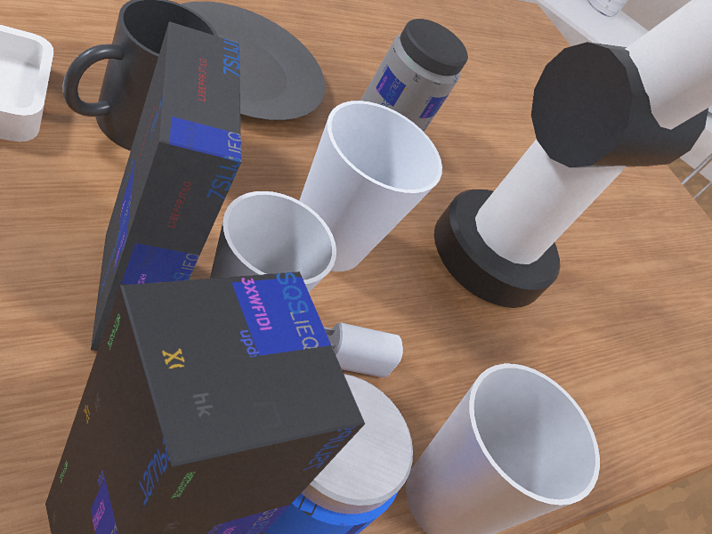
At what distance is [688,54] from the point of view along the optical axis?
0.474m

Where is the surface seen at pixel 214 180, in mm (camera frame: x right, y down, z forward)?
(-67, -41, 356)

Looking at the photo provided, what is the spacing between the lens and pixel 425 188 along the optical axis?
51.9 centimetres

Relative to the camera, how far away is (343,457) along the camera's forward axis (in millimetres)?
364

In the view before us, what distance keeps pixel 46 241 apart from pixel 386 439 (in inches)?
10.47

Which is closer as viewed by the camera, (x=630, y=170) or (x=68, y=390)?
(x=68, y=390)

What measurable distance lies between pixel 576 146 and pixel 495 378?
18.6cm

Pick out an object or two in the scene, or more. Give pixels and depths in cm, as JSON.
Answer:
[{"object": "cup", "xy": [518, 442], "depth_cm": 48.7}, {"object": "jar", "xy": [418, 71], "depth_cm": 66.0}]

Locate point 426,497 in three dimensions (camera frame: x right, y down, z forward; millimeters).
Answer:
(44, 143, 462)

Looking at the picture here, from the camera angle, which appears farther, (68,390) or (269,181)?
(269,181)

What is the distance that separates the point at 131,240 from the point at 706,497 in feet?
5.416

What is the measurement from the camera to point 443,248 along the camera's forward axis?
0.641 m

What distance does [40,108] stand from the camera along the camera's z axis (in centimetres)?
52.5

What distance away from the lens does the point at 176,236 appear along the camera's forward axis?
0.384 m

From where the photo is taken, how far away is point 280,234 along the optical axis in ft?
1.681

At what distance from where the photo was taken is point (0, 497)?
0.384 m

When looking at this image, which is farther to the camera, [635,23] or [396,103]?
[635,23]

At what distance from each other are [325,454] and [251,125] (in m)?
0.430
